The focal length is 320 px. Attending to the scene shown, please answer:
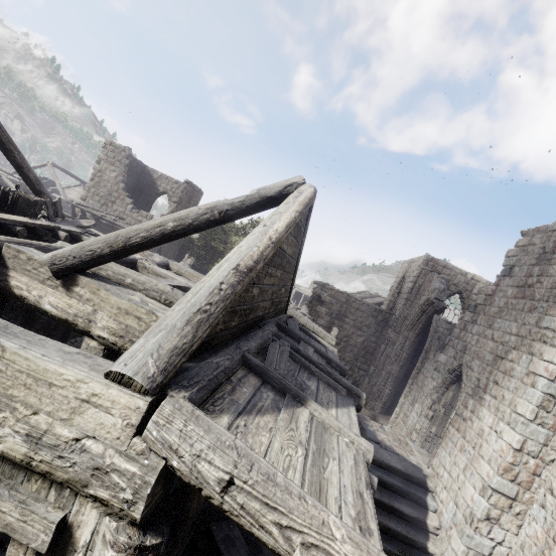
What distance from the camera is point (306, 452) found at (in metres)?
3.48

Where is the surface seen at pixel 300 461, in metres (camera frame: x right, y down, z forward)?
(0.23, 1.85, 3.21)

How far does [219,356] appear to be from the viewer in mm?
4007

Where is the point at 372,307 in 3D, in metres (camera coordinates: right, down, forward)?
(6.74, 2.14, 22.77)

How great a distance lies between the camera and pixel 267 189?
629cm

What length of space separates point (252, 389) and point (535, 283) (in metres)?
10.8

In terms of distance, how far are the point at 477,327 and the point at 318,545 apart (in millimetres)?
12562

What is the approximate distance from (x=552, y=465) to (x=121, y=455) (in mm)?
10824

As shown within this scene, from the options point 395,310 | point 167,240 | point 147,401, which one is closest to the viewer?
point 147,401

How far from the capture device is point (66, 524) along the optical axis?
2495 millimetres

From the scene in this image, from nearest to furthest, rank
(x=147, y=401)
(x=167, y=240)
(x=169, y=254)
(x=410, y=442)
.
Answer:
(x=147, y=401) < (x=167, y=240) < (x=410, y=442) < (x=169, y=254)

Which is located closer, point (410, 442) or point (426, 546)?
point (426, 546)

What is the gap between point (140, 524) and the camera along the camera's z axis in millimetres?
2341

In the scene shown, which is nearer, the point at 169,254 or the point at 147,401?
the point at 147,401

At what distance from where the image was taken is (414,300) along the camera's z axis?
20.8m

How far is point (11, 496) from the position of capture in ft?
8.16

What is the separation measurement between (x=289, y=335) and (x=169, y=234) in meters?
4.31

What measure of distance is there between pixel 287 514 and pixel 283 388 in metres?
2.24

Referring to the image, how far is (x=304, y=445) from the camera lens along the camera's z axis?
140 inches

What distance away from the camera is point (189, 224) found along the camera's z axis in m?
5.82

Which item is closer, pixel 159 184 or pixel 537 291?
pixel 537 291

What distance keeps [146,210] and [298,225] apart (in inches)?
1050

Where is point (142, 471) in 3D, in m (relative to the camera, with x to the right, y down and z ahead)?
(-0.98, 1.42, 2.37)
